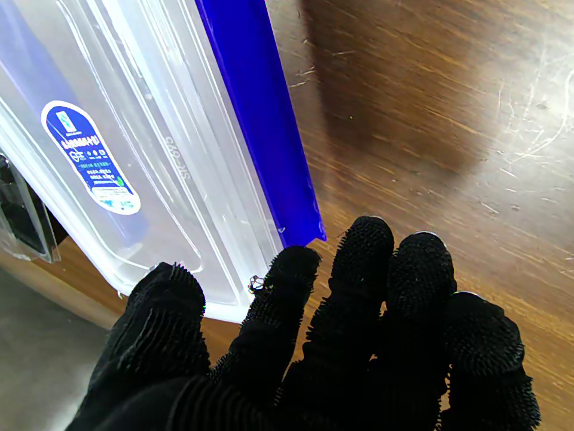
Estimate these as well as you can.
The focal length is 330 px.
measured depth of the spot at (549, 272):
15.9 cm
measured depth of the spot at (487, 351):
8.6 cm
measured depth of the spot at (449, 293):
10.5 cm
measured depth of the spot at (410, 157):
15.6 cm
